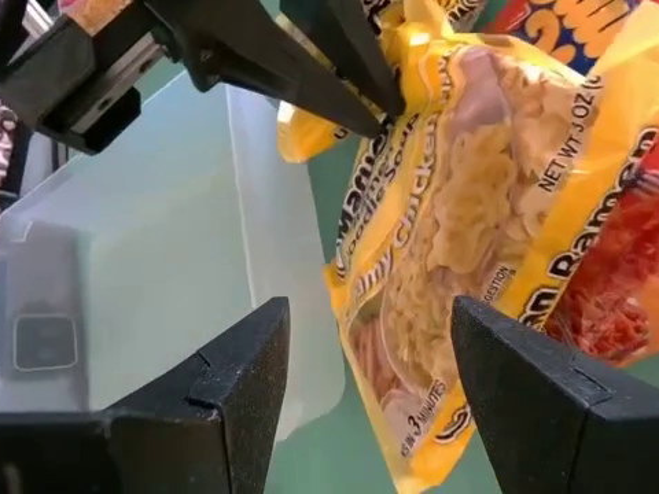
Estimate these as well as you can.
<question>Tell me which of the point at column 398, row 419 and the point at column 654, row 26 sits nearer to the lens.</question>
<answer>point at column 654, row 26</answer>
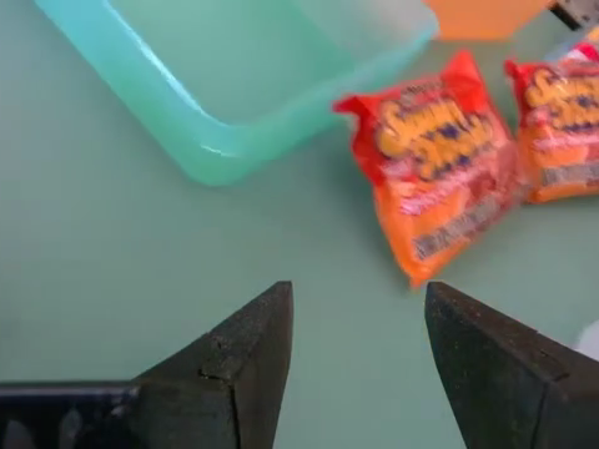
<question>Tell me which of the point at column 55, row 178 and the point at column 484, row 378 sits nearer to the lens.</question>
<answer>point at column 484, row 378</answer>
